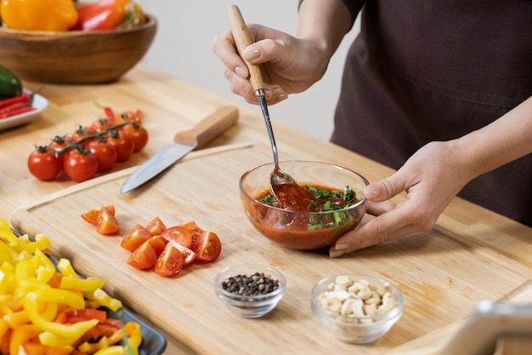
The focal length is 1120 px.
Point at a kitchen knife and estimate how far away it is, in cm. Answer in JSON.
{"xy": [183, 146], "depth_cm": 131.5}
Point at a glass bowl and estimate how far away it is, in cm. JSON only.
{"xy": [300, 220], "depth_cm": 105.4}
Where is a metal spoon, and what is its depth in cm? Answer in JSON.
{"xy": [277, 175], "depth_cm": 113.9}
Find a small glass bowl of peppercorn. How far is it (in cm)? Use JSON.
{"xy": [250, 289], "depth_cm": 97.3}
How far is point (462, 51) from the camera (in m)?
1.274
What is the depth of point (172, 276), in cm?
103.8
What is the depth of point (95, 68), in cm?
152.5
